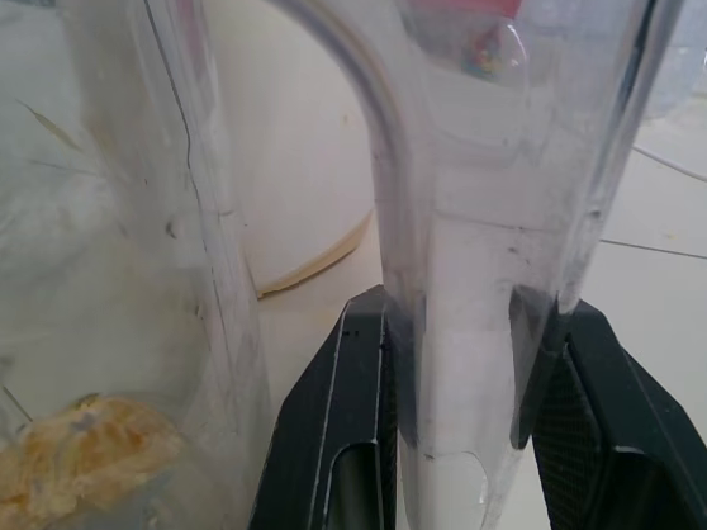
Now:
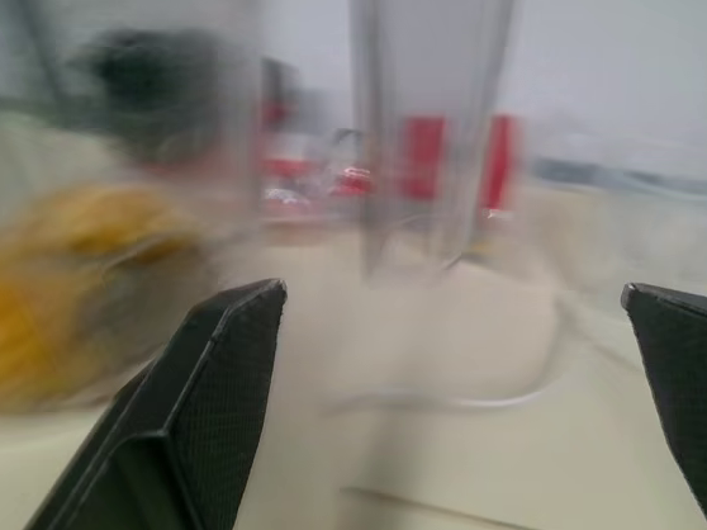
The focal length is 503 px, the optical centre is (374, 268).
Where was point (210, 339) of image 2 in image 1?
on the gripper
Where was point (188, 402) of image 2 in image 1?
on the gripper
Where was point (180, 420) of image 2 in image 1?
on the gripper
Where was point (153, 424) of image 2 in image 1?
on the gripper
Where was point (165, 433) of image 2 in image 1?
on the gripper
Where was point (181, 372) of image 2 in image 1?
on the gripper
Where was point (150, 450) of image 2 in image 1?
on the gripper
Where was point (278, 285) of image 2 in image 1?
on the gripper
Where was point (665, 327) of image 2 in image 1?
on the gripper
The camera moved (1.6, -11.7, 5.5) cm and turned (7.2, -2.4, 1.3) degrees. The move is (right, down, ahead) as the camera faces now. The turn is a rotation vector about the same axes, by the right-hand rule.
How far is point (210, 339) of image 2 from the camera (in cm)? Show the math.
Same point in image 1: it moves with the camera, so can't triangulate
Depth: about 6.8 cm
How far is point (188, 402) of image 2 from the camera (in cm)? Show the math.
Same point in image 1: it moves with the camera, so can't triangulate
Depth: about 6.0 cm
